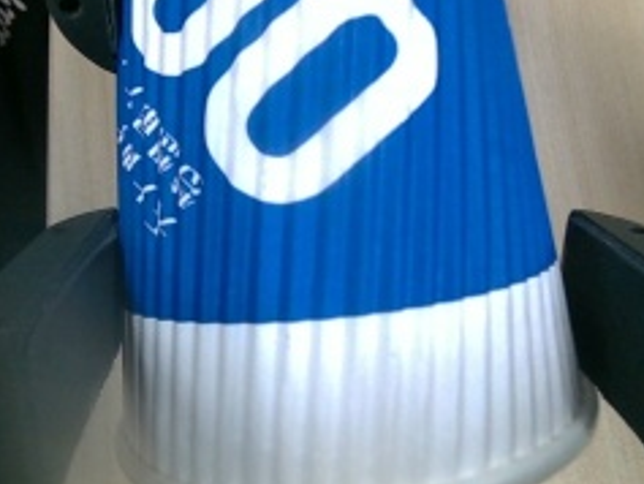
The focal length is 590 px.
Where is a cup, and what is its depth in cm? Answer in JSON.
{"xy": [357, 392], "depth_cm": 5.8}
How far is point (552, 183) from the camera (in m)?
0.170
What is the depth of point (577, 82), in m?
0.179
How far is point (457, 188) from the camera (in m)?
0.064
